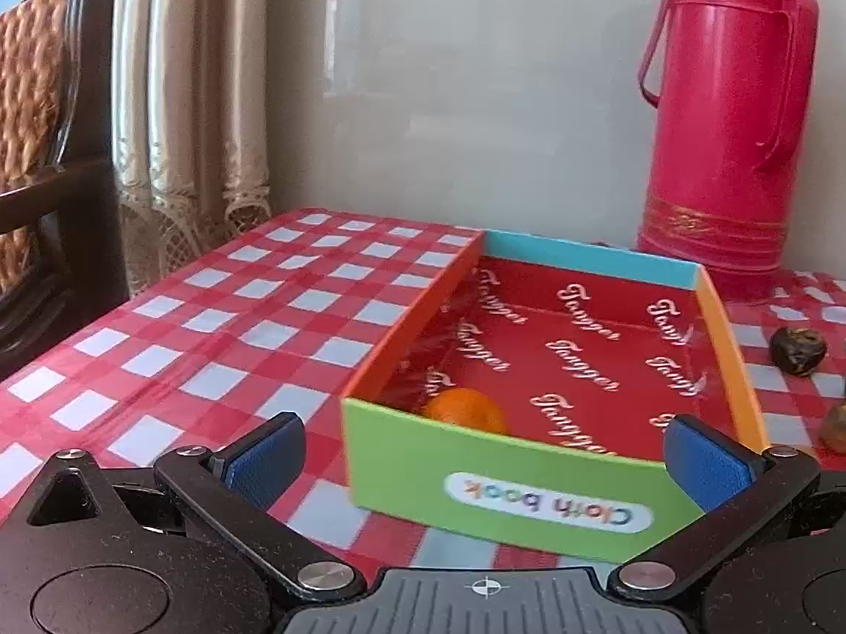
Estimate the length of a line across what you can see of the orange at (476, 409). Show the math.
Actual span ≈ 3.5 cm
Endpoints: (430, 399), (504, 416)
Span in the image = √((504 − 430)² + (416 − 399)²) = 76 px
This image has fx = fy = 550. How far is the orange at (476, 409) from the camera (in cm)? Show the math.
Distance = focal length × actual span / span in the image = 550 × 3.5 / 76 = 25.3 cm
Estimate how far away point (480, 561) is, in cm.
19.9
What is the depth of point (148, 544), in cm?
5.9
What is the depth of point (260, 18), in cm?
56.5
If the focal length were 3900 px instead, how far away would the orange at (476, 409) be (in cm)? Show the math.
Distance = focal length × actual span / span in the image = 3900 × 3.5 / 76 = 179.6 cm
